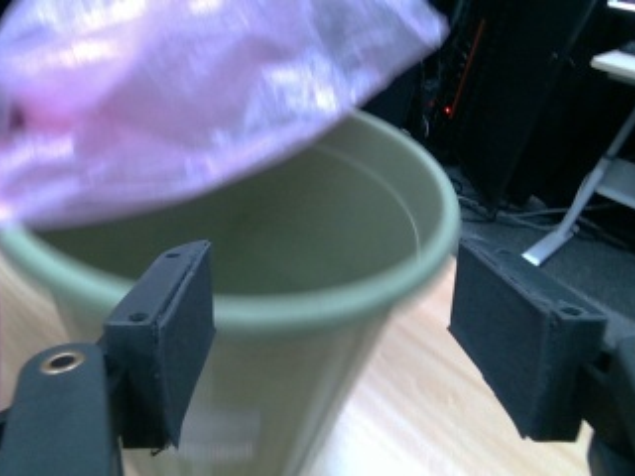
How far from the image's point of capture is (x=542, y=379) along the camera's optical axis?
0.071m

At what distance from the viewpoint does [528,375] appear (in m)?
0.074

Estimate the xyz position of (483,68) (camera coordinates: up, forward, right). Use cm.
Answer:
(71.3, 183.4, 69.3)

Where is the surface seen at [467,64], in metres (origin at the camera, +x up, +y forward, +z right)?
(0.750, 1.884, 0.644)

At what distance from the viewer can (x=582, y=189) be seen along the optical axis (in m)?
1.704

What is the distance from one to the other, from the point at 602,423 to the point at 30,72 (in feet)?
0.660

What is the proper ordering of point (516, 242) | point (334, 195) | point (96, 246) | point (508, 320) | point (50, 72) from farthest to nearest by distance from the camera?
point (516, 242) > point (334, 195) > point (96, 246) > point (50, 72) > point (508, 320)

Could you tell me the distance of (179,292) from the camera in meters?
0.077

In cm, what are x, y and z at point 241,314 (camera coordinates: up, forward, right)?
(-2.0, 11.2, -2.0)

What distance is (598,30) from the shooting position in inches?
53.72

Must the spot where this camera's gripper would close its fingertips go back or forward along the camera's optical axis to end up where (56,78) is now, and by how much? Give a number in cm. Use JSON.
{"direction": "forward", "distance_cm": 5.0}

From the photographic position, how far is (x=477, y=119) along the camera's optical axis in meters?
1.881

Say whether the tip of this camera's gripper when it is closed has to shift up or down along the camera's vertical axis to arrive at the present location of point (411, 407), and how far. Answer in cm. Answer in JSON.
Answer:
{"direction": "down", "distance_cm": 12.6}

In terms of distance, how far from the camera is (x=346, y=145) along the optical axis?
288 mm

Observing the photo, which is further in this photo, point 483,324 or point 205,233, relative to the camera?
point 205,233

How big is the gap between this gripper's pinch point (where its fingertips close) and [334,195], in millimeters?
194

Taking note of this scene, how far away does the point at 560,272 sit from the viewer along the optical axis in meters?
1.671

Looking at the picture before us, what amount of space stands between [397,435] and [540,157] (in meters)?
1.678

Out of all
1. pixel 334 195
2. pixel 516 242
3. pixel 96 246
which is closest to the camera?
pixel 96 246

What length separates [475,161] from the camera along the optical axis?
1.884 m

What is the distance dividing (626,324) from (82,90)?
177.9 cm

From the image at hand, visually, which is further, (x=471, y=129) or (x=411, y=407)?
(x=471, y=129)

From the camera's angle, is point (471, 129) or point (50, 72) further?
point (471, 129)

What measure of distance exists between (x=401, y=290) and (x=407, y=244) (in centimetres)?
9.6

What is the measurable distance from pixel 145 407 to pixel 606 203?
2208mm

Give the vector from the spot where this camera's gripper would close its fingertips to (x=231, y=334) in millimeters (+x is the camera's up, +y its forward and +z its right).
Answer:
(-18, -4, -26)

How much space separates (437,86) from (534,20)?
1.530 ft
